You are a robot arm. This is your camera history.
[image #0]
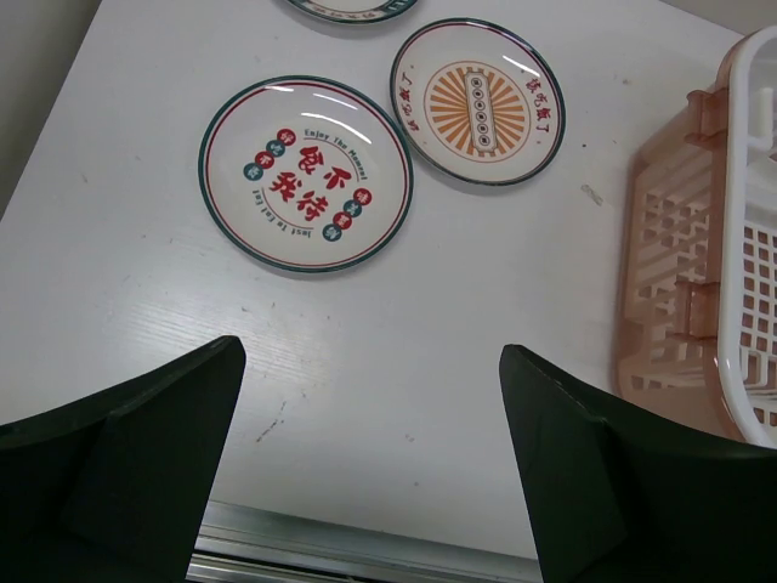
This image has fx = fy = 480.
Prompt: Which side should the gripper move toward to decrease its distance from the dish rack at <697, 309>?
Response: Right

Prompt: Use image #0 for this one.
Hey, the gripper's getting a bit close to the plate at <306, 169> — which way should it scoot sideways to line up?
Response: Left

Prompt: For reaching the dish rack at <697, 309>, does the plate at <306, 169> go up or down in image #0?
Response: Down

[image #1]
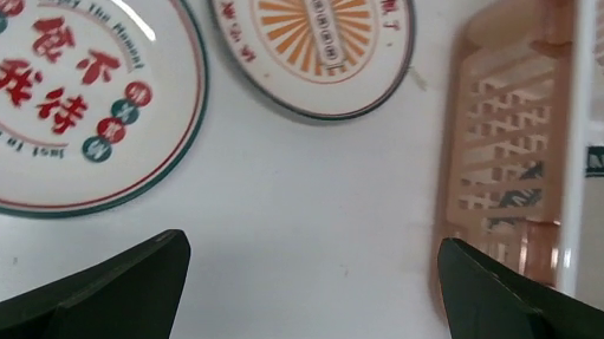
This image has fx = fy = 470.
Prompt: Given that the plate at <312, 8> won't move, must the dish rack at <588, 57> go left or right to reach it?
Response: Left

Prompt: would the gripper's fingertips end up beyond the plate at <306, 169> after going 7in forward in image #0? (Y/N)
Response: N

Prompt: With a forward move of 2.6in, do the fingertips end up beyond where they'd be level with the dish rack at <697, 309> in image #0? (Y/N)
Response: N

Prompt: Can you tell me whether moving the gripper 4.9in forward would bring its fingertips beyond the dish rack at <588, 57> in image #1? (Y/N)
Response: N

